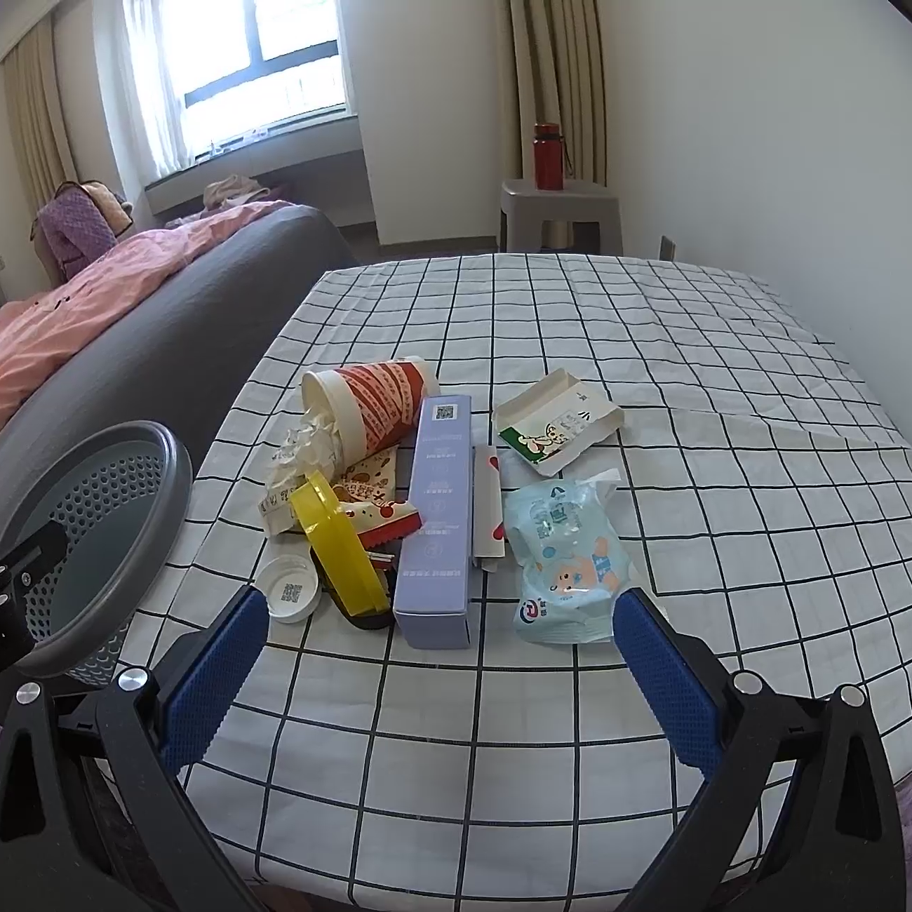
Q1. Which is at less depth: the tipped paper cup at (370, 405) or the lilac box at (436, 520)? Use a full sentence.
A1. Of the lilac box at (436, 520) and the tipped paper cup at (370, 405), the one nearer the lens is the lilac box.

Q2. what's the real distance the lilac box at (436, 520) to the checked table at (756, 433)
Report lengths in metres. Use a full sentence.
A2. The actual distance between the lilac box at (436, 520) and the checked table at (756, 433) is close to 0.271 m.

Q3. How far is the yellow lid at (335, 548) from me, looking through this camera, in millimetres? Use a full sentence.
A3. From the viewpoint of this photo, the yellow lid at (335, 548) is 175 mm away.

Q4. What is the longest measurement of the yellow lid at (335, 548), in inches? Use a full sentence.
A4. Physically, the yellow lid at (335, 548) is about 2.7 in in length.

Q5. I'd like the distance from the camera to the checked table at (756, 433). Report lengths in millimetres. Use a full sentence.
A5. From the viewpoint of this photo, the checked table at (756, 433) is 279 mm away.

